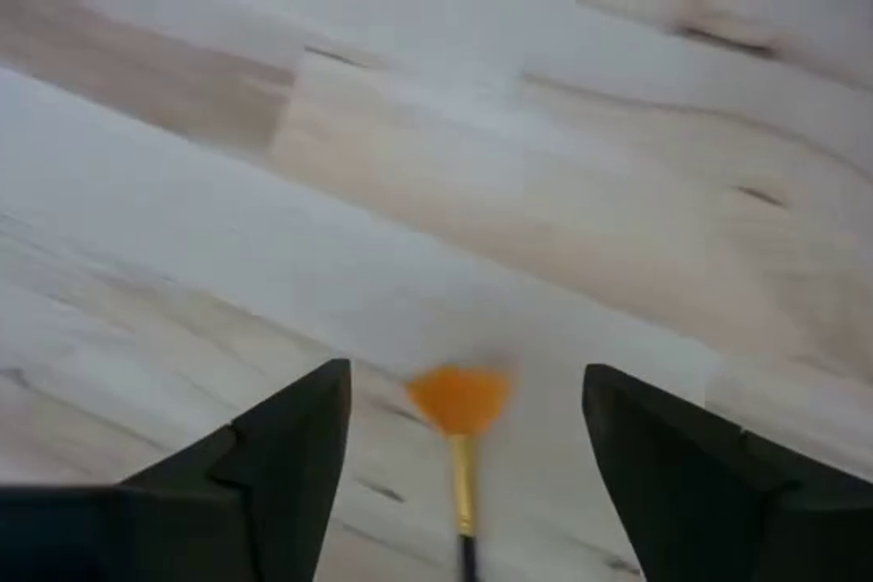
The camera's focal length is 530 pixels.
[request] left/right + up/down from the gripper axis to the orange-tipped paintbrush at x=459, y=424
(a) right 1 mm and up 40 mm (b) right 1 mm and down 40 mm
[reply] b
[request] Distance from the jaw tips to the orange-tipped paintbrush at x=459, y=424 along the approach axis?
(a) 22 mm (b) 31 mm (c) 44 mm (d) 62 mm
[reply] c
